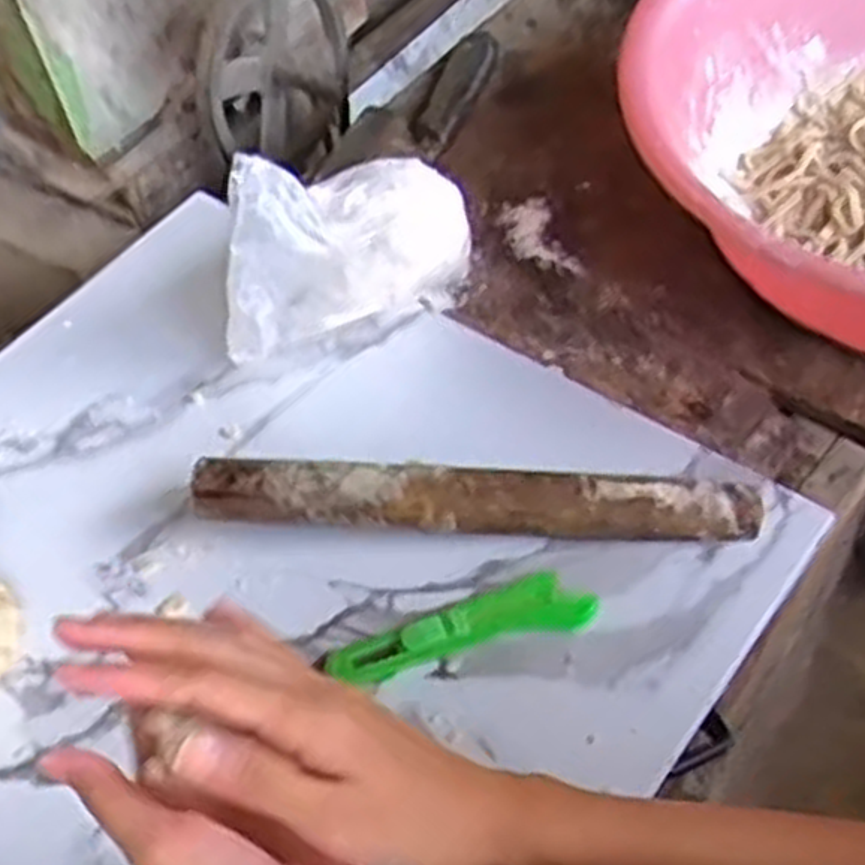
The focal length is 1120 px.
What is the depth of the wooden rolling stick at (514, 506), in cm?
61.3
